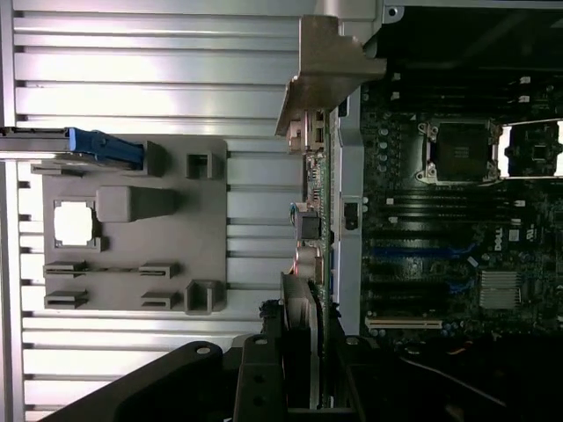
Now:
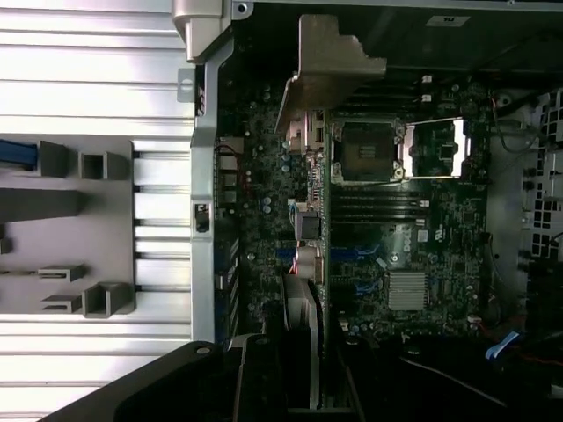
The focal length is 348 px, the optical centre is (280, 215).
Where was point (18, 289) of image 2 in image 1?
[114, 286]
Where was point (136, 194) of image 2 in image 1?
[229, 194]
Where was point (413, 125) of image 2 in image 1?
[509, 126]
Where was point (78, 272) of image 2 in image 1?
[175, 270]
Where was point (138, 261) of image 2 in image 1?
[230, 259]
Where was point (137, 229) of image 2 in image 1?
[229, 227]
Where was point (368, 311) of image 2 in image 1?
[458, 310]
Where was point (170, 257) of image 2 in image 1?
[261, 255]
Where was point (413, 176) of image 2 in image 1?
[509, 176]
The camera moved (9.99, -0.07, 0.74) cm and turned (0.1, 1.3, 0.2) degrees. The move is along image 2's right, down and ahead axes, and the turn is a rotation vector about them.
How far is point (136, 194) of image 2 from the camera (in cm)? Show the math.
Match in image 1: (229, 194)
Lens distortion: small
Without the rotation = (229, 194) rotated by (-0.1, -1.3, -0.2) degrees = (221, 195)
Disparity in x = 221 - 136 = 85 px
Pixels from centre = 221 - 280 = -59 px
Depth = (focal length * move right - pixels from centre * move ahead) / disparity = (348 * 9.99 - (-59) * 0.74) / 85 = (3476.52 - (-43.66)) / 85 = 3520.18 / 85 = 41.4 cm
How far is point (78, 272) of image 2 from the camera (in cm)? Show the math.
Match in image 1: (175, 270)
Lens distortion: small
Without the rotation = (175, 270) rotated by (-0.1, -1.3, -0.2) degrees = (166, 271)
Disparity in x = 166 - 78 = 88 px
Pixels from centre = 166 - 280 = -114 px
Depth = (focal length * move right - pixels from centre * move ahead) / disparity = (348 * 9.99 - (-114) * 0.74) / 88 = (3476.52 - (-84.36)) / 88 = 3560.88 / 88 = 40.5 cm
